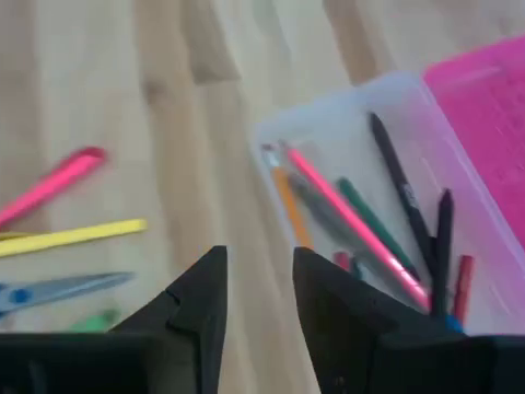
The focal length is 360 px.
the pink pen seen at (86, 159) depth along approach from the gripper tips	17.7 cm
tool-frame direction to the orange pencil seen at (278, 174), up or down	down
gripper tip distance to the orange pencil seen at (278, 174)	17.7 cm
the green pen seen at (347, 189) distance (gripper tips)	18.0 cm
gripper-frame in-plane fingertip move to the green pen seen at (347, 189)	7.9 cm right, 3.1 cm down
